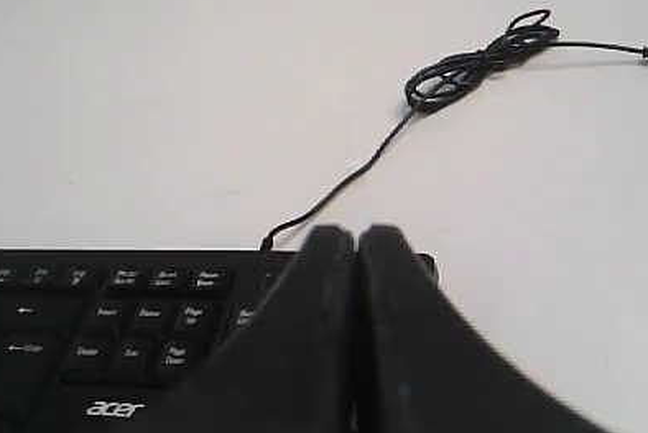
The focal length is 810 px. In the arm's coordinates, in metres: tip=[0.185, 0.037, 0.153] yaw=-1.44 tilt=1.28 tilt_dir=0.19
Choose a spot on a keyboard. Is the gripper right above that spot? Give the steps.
Keyboard: at (17, 363)
Spot straight below the gripper: below the image
Gap right in the image ≈ -0.161 m
Gap up in the image ≈ 0.123 m
Image right, in the arm's axes = (cos(yaw), sin(yaw)) = (cos(-1.44), sin(-1.44)) = (0.130, -0.991)
Image up, in the arm's axes = (-sin(yaw), cos(yaw)) = (0.991, 0.130)
Move = gap right × image right + gap up × image up = -0.161 × (0.130, -0.991) + 0.123 × (0.991, 0.130) = (0.101, 0.176) m
Goal = tip + move = (0.185, 0.037) + (0.101, 0.176) = (0.286, 0.213) m
Distance to move = √(0.101² + 0.176²) = 0.203 m
Lined up (within 0.02 m)? 0.203 ≥ 0.02, so no
